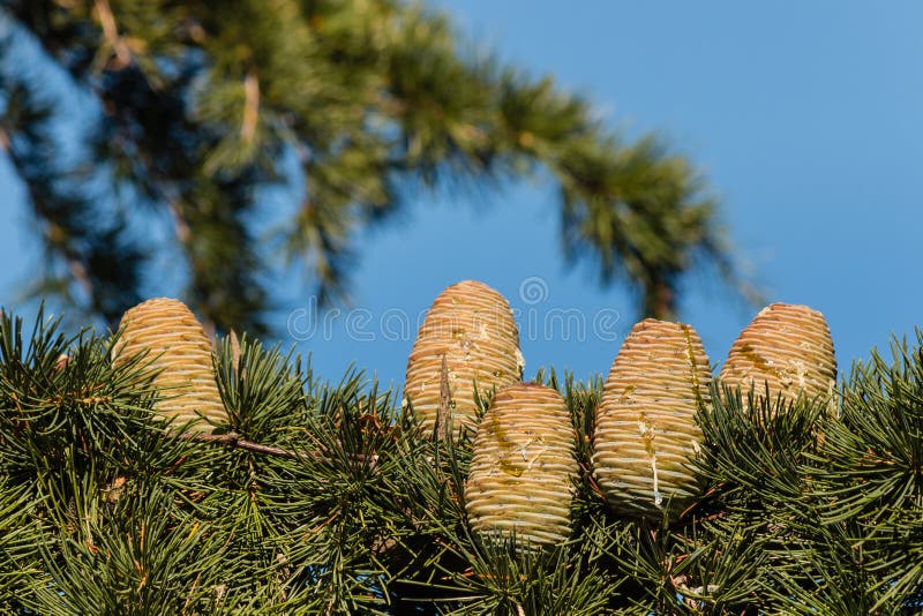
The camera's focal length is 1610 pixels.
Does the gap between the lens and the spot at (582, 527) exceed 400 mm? yes
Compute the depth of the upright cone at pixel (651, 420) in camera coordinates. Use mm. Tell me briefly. The z-distance from the camera to the upright cone at pixel (651, 420) is 678 mm.
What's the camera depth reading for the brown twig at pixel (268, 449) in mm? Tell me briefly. The brown twig at pixel (268, 449) has a depth from the camera of 720 mm.
